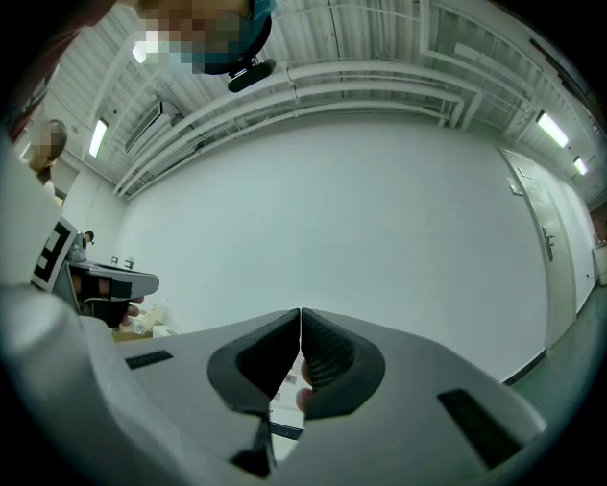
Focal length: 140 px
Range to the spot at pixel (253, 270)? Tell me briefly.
Looks like 31.2 inches.

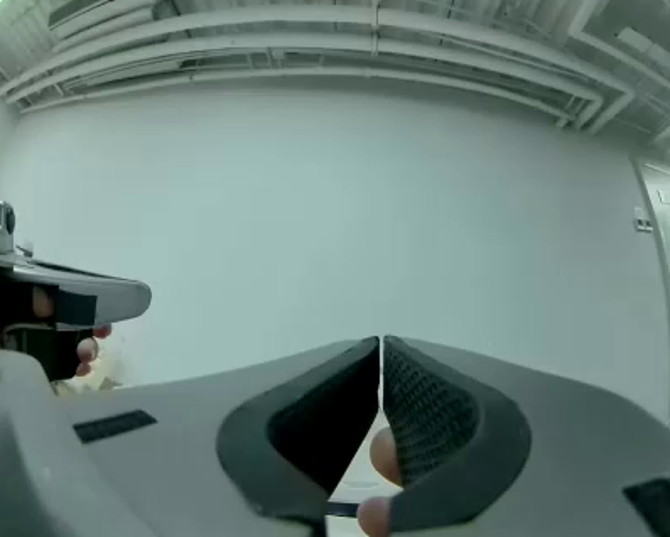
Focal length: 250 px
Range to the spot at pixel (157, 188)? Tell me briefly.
Looks like 51.4 inches.

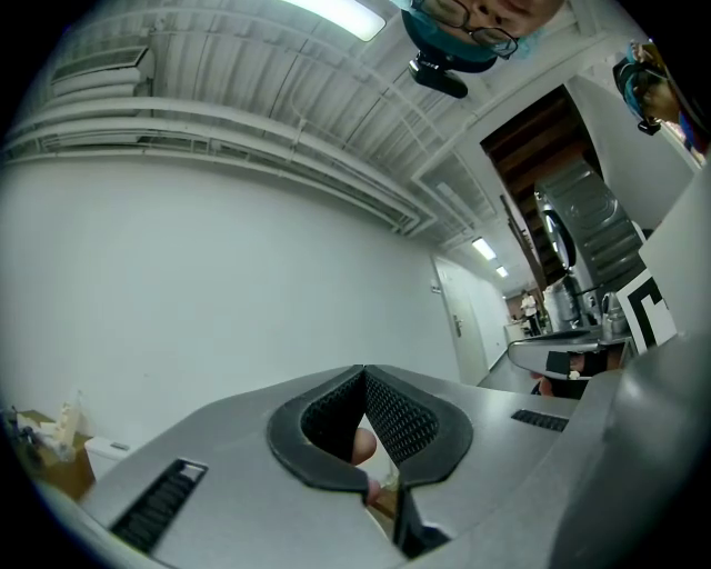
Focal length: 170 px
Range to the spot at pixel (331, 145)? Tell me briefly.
Looks like 41.4 inches.

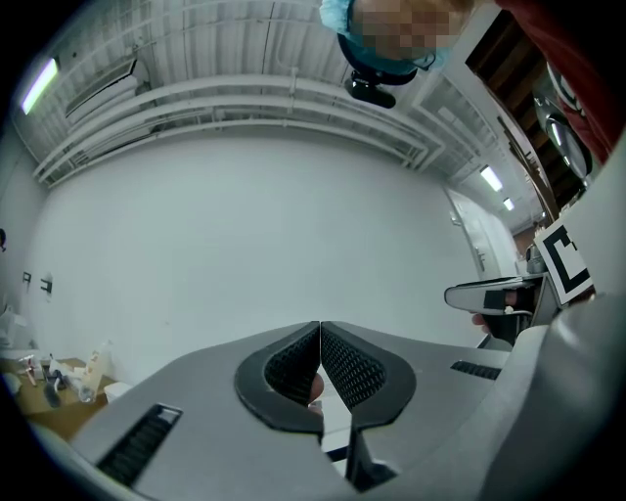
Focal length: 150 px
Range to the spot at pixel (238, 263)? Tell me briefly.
Looks like 26.6 inches.

